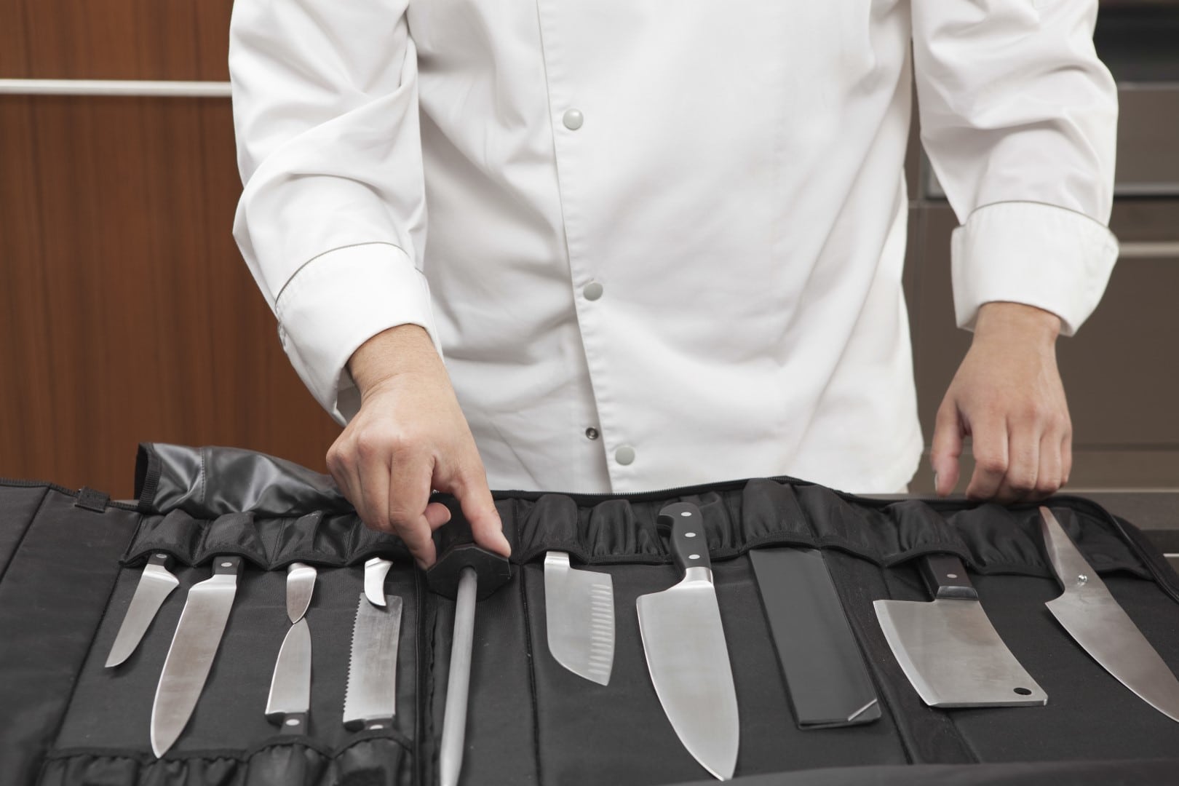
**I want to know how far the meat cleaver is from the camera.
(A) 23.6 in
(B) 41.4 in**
B

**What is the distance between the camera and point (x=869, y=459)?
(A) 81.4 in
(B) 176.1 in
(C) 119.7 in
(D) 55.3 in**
D

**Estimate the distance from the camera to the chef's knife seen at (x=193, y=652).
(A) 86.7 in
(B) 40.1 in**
B

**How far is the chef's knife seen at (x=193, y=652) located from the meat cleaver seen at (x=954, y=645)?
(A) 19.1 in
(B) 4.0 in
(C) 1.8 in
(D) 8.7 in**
A

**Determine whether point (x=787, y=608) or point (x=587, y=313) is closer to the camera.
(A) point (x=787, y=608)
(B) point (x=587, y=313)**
A

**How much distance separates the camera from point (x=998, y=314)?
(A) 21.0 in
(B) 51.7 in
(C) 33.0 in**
B

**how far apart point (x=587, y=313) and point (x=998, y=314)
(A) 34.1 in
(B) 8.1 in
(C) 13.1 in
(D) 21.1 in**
C

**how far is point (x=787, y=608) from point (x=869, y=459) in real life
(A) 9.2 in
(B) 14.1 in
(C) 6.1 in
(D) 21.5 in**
B

